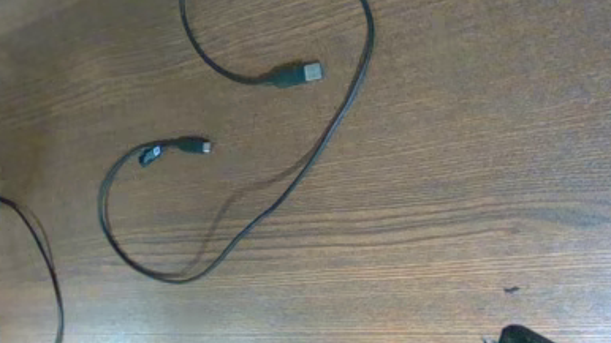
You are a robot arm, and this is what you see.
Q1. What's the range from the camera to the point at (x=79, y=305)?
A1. 21 inches.

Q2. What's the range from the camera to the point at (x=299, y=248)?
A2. 17 inches.

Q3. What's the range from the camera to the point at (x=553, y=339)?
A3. 15 inches.

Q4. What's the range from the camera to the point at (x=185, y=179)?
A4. 18 inches.

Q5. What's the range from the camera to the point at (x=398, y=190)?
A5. 16 inches.

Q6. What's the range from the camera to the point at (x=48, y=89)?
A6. 20 inches.

